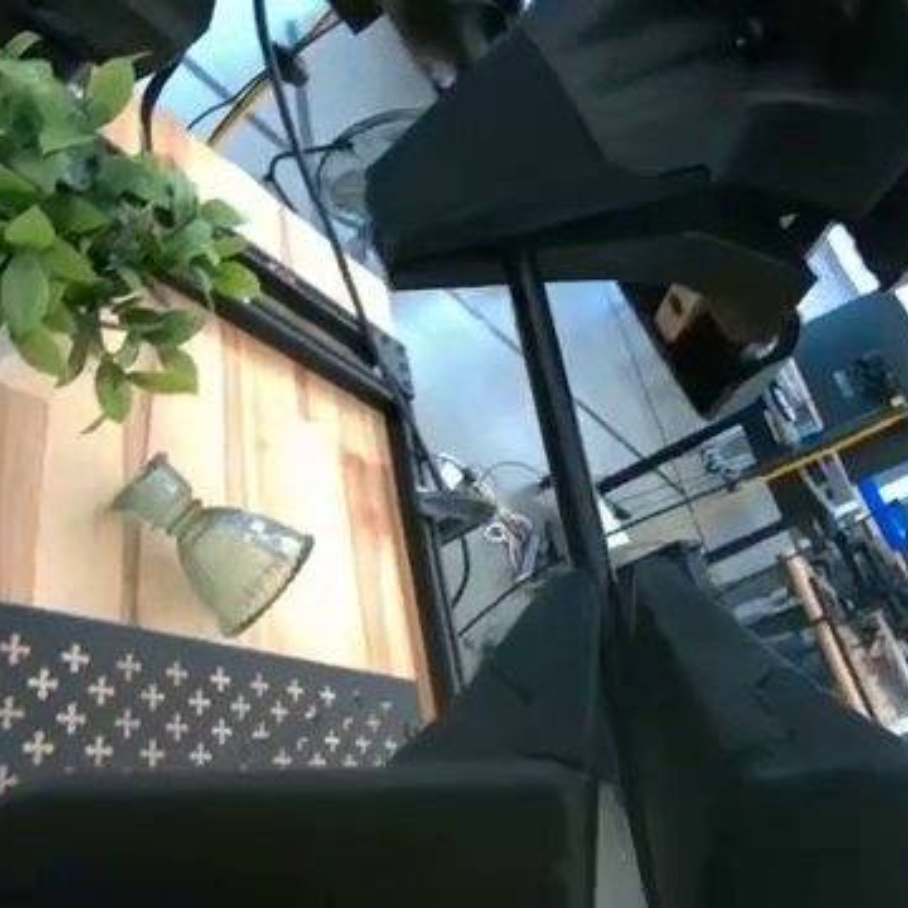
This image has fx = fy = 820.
Input: Report the horizontal and vertical correction that brings the gripper in line with the plant. Measure in cm. Round it.
Output: 18cm left, 3cm up
Input: What is the forward (approach-axis) distance from the jaw tips to the plant? Measure in cm. Round it.
Output: about 21cm
